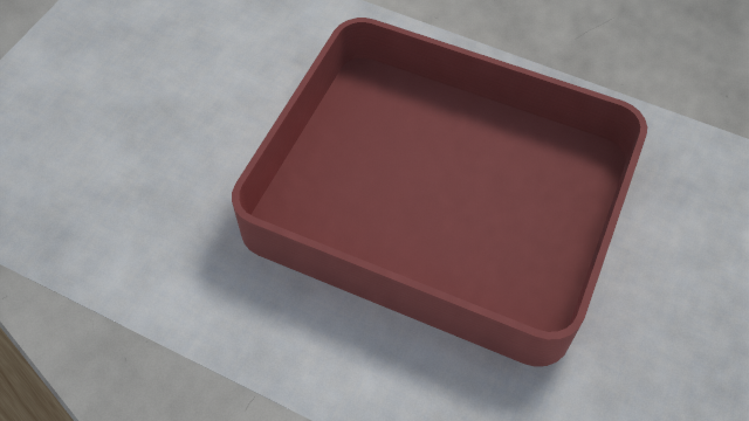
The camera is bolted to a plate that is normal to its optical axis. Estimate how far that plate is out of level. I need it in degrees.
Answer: 32
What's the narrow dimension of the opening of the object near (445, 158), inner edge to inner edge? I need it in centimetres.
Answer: 16.2
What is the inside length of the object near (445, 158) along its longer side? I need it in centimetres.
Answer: 19.9
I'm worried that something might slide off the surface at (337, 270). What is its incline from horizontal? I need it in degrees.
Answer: 90
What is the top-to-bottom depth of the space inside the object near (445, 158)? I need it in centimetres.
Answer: 3.5
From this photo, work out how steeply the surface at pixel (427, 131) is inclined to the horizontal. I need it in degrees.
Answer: 0
